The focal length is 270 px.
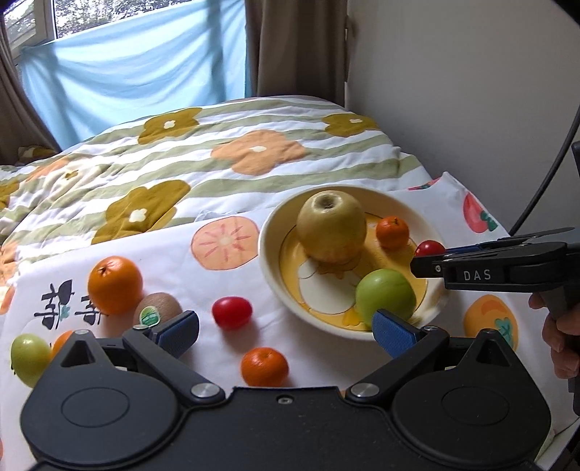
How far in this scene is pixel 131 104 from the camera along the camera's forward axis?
114.8cm

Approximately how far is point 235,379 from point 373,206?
25.2 centimetres

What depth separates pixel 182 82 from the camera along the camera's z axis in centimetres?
118.6

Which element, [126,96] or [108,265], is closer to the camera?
[108,265]

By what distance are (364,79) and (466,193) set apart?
107.0 centimetres

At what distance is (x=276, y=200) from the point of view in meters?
0.647

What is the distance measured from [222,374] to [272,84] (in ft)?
4.633

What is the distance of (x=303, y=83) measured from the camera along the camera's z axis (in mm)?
1259

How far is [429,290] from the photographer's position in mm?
247

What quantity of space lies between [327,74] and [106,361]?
1.556 metres

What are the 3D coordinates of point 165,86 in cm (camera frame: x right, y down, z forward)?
(-64.8, -89.6, 116.1)

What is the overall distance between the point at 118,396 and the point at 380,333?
0.116m

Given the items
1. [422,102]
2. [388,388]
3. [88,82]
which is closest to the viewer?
[388,388]

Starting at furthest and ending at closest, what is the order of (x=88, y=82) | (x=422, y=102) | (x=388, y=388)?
(x=88, y=82) → (x=422, y=102) → (x=388, y=388)

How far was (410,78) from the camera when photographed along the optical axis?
0.816 metres

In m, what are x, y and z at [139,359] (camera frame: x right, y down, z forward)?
(-0.049, 0.036, 0.076)

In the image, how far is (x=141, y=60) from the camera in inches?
39.41

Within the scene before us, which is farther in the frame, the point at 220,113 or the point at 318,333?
the point at 220,113

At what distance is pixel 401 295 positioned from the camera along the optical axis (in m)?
0.201

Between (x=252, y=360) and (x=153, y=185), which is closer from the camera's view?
(x=252, y=360)

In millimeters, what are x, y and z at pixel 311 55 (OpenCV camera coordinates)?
(142, -1031, 1148)

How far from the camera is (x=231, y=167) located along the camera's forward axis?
0.733m

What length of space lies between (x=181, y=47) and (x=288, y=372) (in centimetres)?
154.0
